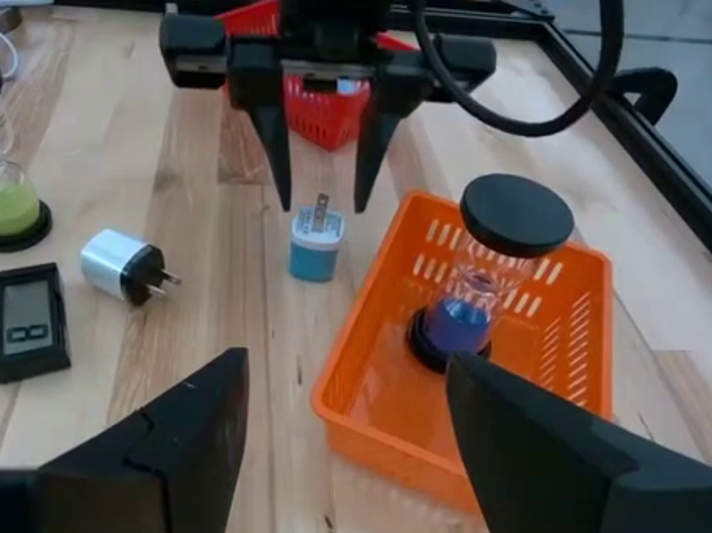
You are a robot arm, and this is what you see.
Query: If you flipped this picture across its vertical axis, on which side of the blue-sand hourglass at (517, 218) would the adapter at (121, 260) be: left or right?
Result: right
Query: If you packed items into a bag while scanning the picture left to right, would the blue-sand hourglass go in after the adapter?
Result: yes
